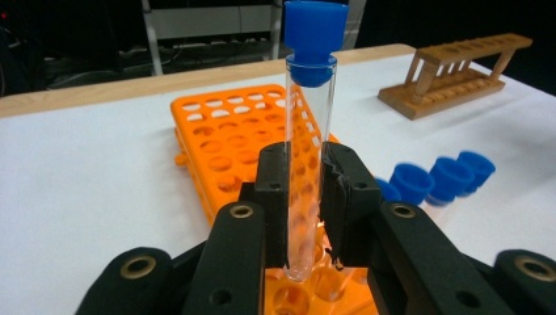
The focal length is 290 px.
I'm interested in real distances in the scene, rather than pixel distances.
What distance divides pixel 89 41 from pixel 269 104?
160.6 centimetres

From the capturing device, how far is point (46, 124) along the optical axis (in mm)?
311

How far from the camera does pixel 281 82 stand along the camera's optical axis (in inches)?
17.35

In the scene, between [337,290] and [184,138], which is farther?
[184,138]

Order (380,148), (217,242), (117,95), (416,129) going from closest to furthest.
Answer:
(217,242), (380,148), (416,129), (117,95)

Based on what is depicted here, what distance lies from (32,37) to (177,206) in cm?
186.7

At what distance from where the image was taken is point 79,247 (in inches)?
8.12

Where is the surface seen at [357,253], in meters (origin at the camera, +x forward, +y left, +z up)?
(0.082, -0.023, -0.027)

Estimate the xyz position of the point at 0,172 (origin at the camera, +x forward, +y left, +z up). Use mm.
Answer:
(253, 248, -13)

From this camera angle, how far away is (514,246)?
24.3 cm

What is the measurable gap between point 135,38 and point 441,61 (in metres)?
2.095

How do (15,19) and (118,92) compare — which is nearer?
(118,92)

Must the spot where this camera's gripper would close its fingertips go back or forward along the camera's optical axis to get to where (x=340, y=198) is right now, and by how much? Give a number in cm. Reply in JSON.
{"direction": "back", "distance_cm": 3.5}

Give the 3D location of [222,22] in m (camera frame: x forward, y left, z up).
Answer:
(1.690, 0.332, 0.804)

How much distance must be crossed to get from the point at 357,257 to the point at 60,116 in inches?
14.69

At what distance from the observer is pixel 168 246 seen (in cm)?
21.4

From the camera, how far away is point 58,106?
37.1cm

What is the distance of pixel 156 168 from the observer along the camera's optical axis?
0.275 meters

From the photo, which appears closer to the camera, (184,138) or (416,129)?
(184,138)

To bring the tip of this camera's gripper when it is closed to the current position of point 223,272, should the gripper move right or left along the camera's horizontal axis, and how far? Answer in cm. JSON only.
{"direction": "left", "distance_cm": 2.0}

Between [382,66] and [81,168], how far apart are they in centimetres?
49.5

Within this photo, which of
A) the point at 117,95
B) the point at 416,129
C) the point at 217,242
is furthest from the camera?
the point at 117,95

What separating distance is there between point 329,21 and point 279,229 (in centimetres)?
5.5

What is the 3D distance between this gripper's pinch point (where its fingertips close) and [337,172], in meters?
0.031

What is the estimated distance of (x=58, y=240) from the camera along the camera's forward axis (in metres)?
0.209

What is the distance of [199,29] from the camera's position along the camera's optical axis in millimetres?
1653

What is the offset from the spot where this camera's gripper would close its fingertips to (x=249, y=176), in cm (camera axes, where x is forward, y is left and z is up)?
(9.5, 3.0, -0.6)
